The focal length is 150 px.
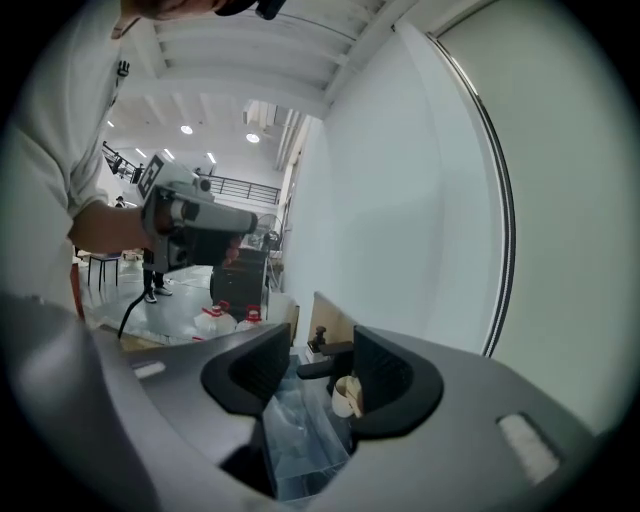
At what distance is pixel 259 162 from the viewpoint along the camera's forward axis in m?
6.307

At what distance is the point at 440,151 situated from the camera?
0.265 m

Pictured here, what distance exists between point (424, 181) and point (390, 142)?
0.252 metres

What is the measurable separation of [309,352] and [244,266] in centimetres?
112.9

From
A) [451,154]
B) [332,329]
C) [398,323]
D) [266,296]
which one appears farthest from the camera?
[266,296]

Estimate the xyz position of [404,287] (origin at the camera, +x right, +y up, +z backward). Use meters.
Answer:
(0.206, -0.093, -0.351)

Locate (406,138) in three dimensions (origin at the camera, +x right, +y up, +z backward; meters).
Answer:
(0.273, 0.370, -0.391)

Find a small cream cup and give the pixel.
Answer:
[343,398]

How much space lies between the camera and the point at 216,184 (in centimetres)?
582.2

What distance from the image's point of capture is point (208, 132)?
4.786 metres

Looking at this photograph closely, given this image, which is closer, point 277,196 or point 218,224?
point 218,224

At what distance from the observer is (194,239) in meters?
0.147

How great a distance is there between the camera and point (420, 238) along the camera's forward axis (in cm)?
33.0

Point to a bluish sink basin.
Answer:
(305,440)

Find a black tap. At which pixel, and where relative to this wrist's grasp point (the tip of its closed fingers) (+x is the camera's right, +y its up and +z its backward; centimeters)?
[322,366], offset (0.4, -23.5, -21.5)

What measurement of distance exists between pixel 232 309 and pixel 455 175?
170.4 cm

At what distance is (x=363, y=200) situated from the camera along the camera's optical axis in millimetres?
575

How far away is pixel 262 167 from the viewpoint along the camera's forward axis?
6.402 metres

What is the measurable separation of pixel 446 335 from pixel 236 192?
7.849 meters

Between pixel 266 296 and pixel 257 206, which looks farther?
pixel 257 206
